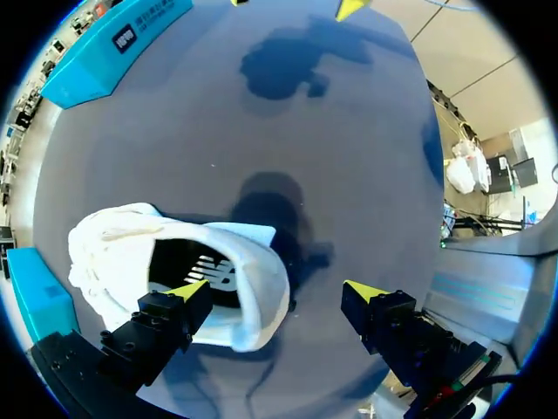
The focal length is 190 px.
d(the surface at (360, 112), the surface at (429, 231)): 8.3in
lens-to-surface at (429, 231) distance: 8.5in
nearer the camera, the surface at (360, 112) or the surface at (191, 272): the surface at (191, 272)
